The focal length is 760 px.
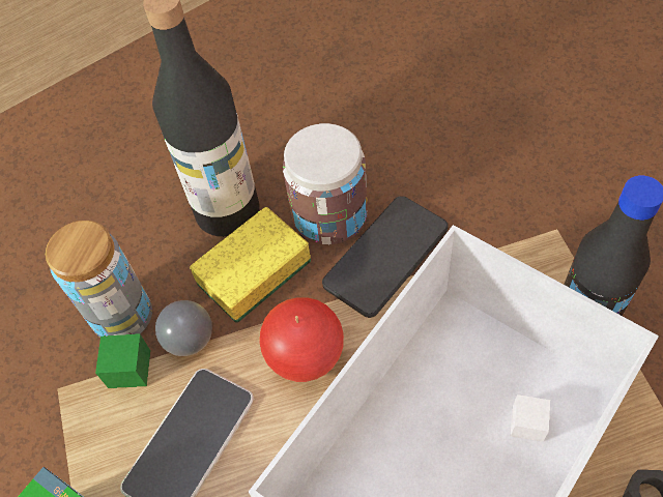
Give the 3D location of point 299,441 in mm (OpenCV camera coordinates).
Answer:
(-26, 159, 628)

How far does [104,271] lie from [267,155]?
0.291 metres

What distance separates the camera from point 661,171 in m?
0.874

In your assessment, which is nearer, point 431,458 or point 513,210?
point 431,458

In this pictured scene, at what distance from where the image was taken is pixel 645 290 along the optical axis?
0.795 meters

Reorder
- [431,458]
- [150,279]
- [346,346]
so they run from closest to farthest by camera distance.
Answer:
1. [431,458]
2. [346,346]
3. [150,279]

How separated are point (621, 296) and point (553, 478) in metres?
0.178

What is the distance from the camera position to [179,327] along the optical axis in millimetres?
746

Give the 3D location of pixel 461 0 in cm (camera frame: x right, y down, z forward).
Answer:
(17.8, -34.0, 104.6)

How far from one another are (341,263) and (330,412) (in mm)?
207

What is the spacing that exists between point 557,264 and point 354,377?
0.283 metres

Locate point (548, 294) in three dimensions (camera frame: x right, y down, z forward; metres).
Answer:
(0.196, 0.042, 0.689)

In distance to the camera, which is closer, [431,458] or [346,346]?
[431,458]

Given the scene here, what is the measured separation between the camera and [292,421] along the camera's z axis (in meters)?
0.744

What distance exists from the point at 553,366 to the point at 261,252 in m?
0.319

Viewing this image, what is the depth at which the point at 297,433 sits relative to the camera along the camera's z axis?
0.614m

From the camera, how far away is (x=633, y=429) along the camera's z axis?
28.30 inches

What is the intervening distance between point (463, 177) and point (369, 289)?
0.187 meters

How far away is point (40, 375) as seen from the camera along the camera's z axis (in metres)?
0.789

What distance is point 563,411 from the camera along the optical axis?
28.71 inches

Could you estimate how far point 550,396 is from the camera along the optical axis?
738 mm

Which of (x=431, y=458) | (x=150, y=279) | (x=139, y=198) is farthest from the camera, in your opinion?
(x=139, y=198)

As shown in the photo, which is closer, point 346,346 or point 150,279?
point 346,346
